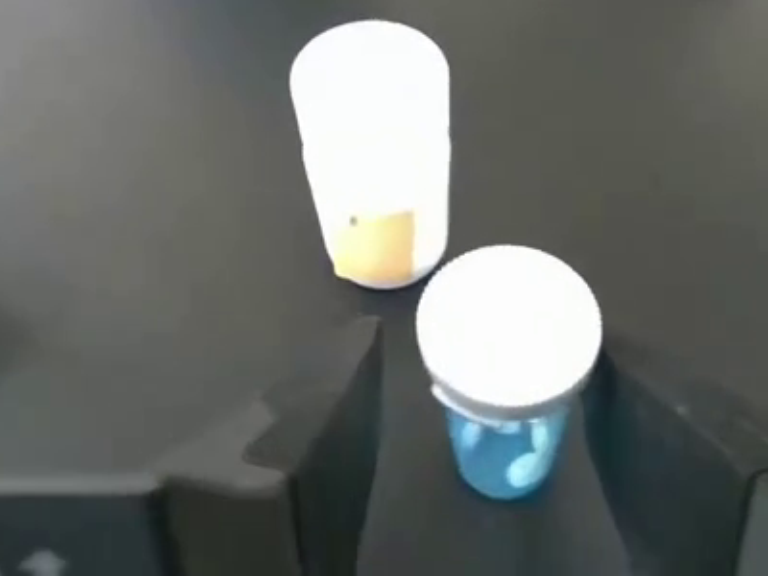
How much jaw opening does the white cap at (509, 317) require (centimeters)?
2.8 centimeters.

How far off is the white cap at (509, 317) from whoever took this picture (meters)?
0.096 meters.

